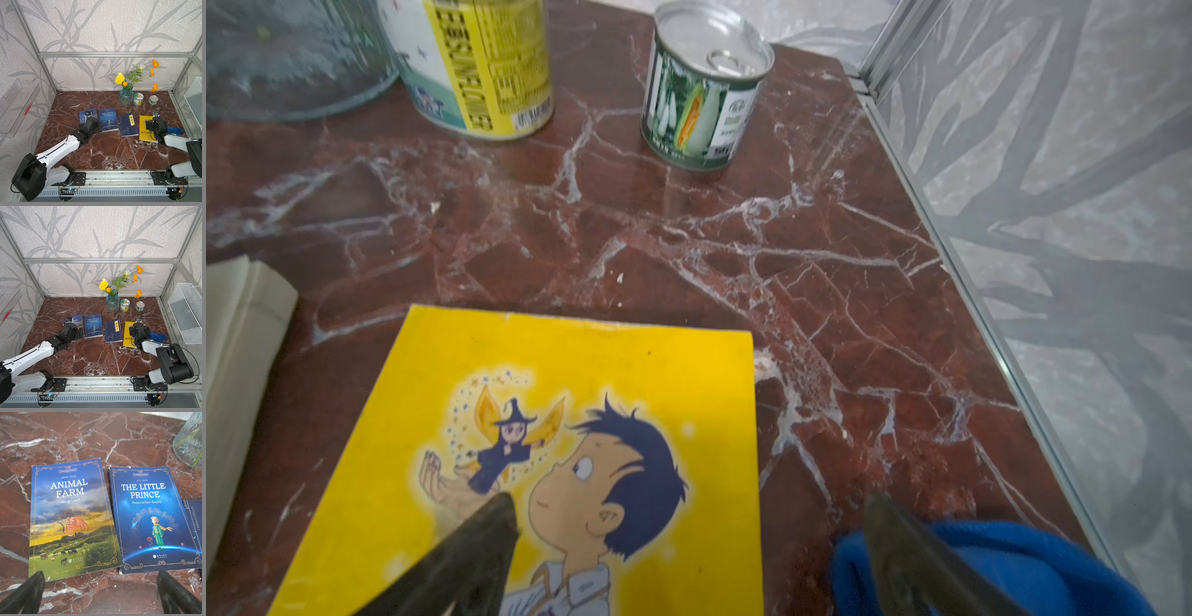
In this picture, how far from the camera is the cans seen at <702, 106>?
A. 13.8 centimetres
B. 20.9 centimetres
B.
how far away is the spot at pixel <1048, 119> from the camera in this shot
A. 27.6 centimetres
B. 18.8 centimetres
A.
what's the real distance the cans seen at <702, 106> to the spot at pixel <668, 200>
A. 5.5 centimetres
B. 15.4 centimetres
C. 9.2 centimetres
A.
